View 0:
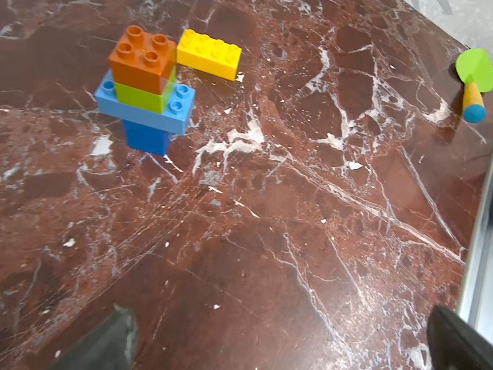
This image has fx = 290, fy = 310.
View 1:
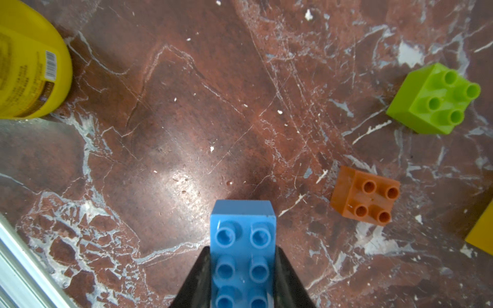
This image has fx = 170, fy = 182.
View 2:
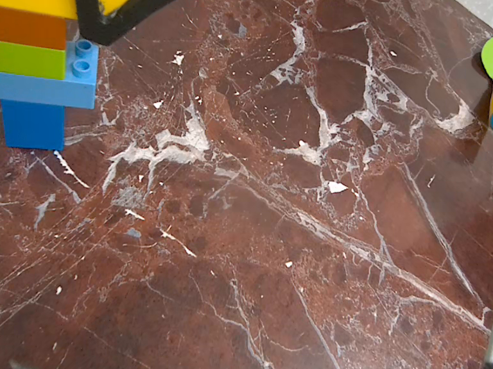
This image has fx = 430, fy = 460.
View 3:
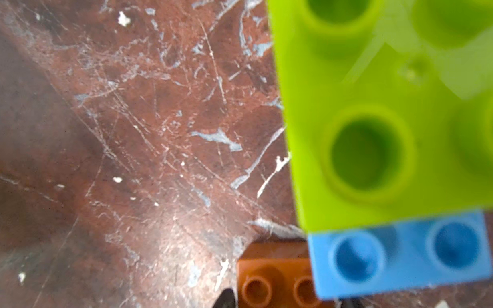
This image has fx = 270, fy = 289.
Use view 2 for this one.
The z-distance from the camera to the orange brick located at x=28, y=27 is 7.9 inches.
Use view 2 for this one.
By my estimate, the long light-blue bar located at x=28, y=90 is 9.1 inches from the camera.
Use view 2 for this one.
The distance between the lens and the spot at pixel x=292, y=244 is 12.0 inches.
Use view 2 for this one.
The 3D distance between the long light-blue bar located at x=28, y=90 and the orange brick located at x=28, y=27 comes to 1.5 inches.
